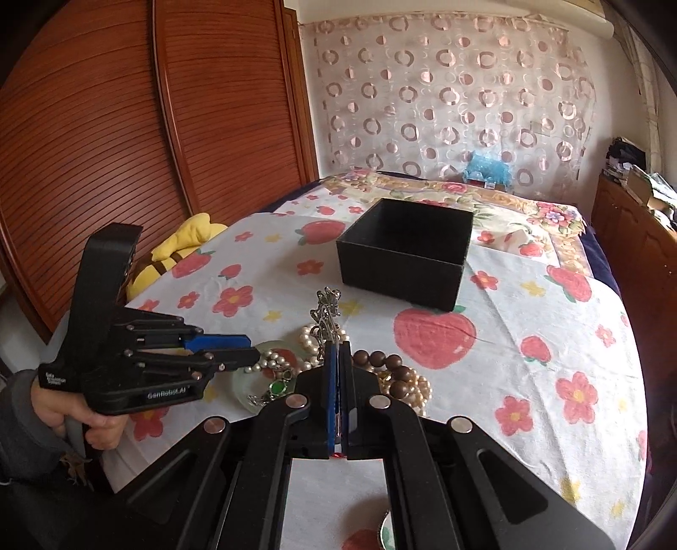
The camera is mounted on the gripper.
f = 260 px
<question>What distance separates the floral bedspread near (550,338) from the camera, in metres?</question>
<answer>0.191</answer>
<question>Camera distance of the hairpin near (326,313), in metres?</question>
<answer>0.170</answer>
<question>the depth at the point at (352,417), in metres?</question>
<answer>0.074</answer>
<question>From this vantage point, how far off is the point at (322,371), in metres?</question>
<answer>0.096</answer>
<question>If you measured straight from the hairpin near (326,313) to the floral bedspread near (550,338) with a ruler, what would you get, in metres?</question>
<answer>0.222</answer>
